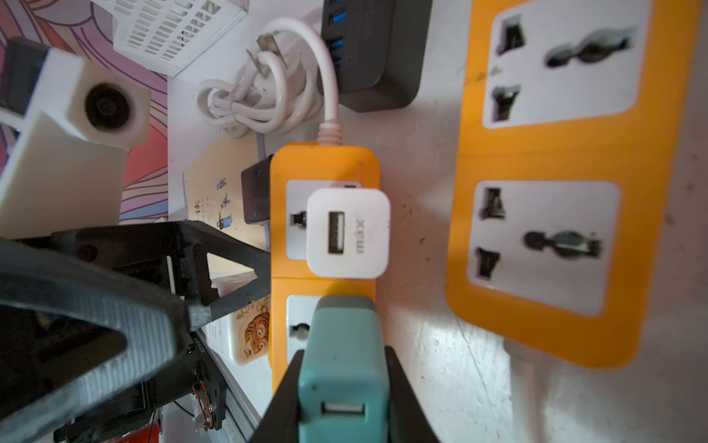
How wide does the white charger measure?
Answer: 33 mm
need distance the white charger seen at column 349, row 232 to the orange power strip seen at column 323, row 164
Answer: 35 mm
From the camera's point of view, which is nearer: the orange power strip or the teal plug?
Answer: The teal plug
